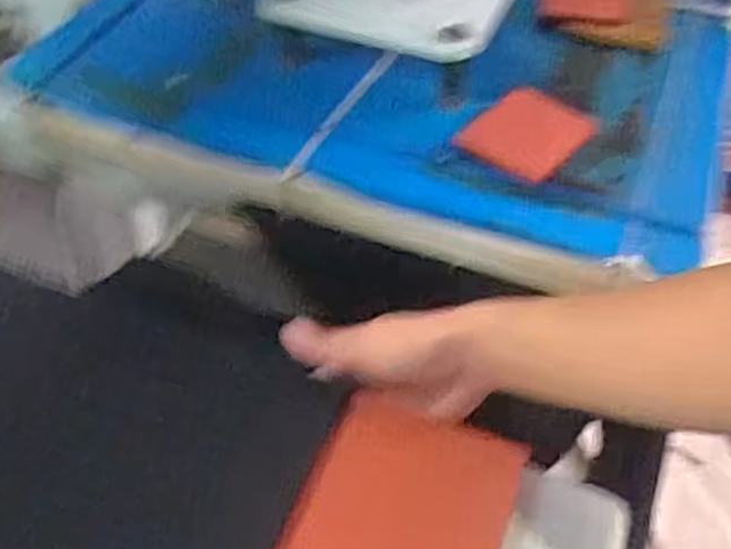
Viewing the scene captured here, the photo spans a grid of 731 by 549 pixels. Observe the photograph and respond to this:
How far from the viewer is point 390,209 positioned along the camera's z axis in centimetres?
62.6

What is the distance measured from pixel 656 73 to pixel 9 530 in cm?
64.1

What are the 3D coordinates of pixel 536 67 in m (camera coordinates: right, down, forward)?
(0.151, -0.182, 0.696)

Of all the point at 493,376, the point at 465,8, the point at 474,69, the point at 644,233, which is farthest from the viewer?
the point at 465,8

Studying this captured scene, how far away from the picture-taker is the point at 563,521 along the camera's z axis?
52.1 centimetres

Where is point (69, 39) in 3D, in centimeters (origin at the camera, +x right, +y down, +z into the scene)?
(-25.7, -20.5, 70.5)

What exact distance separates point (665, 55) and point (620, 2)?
0.344 meters

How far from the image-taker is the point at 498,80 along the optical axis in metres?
0.667

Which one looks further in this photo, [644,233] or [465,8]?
[465,8]

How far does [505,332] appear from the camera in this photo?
51.8cm

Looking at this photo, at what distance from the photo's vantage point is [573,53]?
724 mm

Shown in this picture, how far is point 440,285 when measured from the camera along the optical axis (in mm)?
656

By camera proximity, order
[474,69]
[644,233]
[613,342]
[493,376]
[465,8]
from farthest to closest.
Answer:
[465,8] → [474,69] → [644,233] → [493,376] → [613,342]

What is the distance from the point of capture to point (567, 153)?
0.653 metres

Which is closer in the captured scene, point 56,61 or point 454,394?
point 454,394

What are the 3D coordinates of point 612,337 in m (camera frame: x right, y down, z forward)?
(0.146, 0.036, 0.479)

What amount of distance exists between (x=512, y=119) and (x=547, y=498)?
0.992 ft

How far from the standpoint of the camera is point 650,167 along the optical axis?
649mm

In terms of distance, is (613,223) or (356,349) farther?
(613,223)

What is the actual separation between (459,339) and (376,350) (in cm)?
5.6

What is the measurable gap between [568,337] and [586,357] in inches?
0.70

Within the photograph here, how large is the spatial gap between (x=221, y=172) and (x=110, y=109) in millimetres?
113

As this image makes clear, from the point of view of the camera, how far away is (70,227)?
136.4 centimetres
